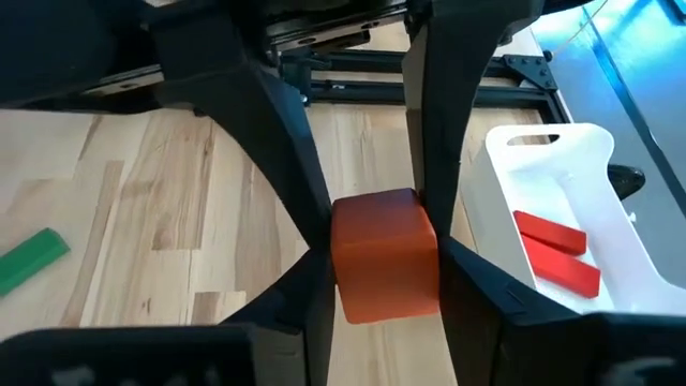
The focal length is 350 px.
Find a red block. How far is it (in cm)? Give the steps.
Location: (555, 266)
Edges: (552, 281), (565, 254)
Apparent size = √((565 - 552)² + (281 - 254)²) = 30 px
Physical size ≈ 3.1 cm
Distance = focal length · physical size / apparent size = 350 · 3.1 / 30 = 36.2 cm
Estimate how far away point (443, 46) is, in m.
0.097
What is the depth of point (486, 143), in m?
0.320
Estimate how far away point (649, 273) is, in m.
0.311
